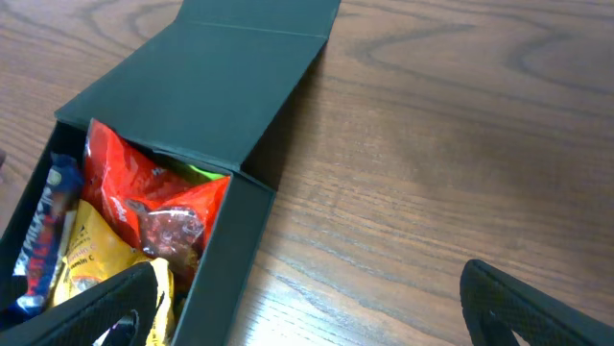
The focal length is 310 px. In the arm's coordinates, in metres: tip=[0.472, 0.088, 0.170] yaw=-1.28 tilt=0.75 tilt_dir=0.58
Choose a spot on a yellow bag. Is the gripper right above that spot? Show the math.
Yellow bag: pixel (99, 254)
Going straight down, the gripper lands at: (358, 270)
Gap right in the image ≈ -0.198 m
Gap up in the image ≈ 0.010 m
Image right, in the arm's axes = (cos(yaw), sin(yaw)) = (cos(-1.28), sin(-1.28)) = (0.287, -0.958)
Image up, in the arm's axes = (-sin(yaw), cos(yaw)) = (0.958, 0.287)
Move = gap right × image right + gap up × image up = -0.198 × (0.287, -0.958) + 0.010 × (0.958, 0.287) = (-0.047, 0.193) m
Target = tip + move = (0.472, 0.088) + (-0.047, 0.193) = (0.425, 0.281) m
Length of the move = √((-0.047)² + 0.193²) = 0.199 m
Lined up (within 0.02 m)? 0.199 ≥ 0.02, so no
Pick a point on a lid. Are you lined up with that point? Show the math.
Lid: pixel (190, 97)
Going straight down, the gripper lands at: (358, 270)
Gap right in the image ≈ -0.138 m
Gap up in the image ≈ 0.147 m
Image right, in the arm's axes = (cos(yaw), sin(yaw)) = (cos(-1.28), sin(-1.28)) = (0.287, -0.958)
Image up, in the arm's axes = (-sin(yaw), cos(yaw)) = (0.958, 0.287)
Move = gap right × image right + gap up × image up = -0.138 × (0.287, -0.958) + 0.147 × (0.958, 0.287) = (0.101, 0.174) m
Target = tip + move = (0.472, 0.088) + (0.101, 0.174) = (0.573, 0.262) m
Length of the move = √(0.101² + 0.174²) = 0.201 m
Lined up (within 0.02 m)? 0.201 ≥ 0.02, so no
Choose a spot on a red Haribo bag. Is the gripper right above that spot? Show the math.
Red Haribo bag: pixel (156, 210)
Going straight down, the gripper lands at: (358, 270)
Gap right in the image ≈ -0.140 m
Gap up in the image ≈ 0.042 m
Image right, in the arm's axes = (cos(yaw), sin(yaw)) = (cos(-1.28), sin(-1.28)) = (0.287, -0.958)
Image up, in the arm's axes = (-sin(yaw), cos(yaw)) = (0.958, 0.287)
Move = gap right × image right + gap up × image up = -0.140 × (0.287, -0.958) + 0.042 × (0.958, 0.287) = (0.000, 0.146) m
Target = tip + move = (0.472, 0.088) + (0.000, 0.146) = (0.472, 0.234) m
Length of the move = √(0.000² + 0.146²) = 0.146 m
Lined up (within 0.02 m)? 0.146 ≥ 0.02, so no
